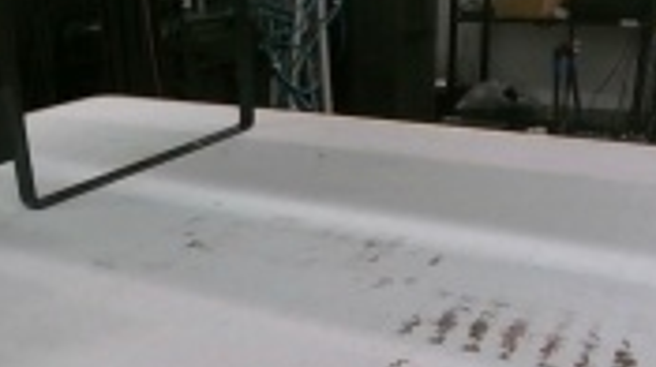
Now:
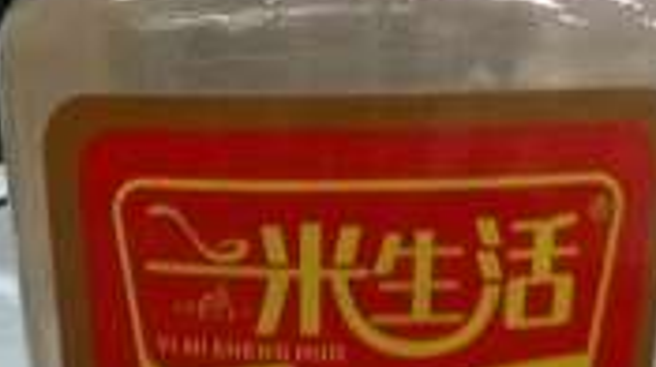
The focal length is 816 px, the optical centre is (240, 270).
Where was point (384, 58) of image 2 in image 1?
out of view
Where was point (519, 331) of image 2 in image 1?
out of view
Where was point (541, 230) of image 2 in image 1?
out of view
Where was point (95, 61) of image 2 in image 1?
out of view
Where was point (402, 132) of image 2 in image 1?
out of view
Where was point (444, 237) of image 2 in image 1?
out of view
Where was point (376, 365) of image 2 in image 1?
out of view
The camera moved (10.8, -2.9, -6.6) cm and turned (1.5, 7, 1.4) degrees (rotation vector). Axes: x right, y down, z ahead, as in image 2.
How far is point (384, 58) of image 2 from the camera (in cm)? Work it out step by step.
In image 1: out of view, so can't triangulate
Depth by eye ≈ 6.5 cm
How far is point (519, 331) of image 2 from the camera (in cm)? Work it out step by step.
In image 1: out of view, so can't triangulate
Depth by eye ≈ 7.3 cm
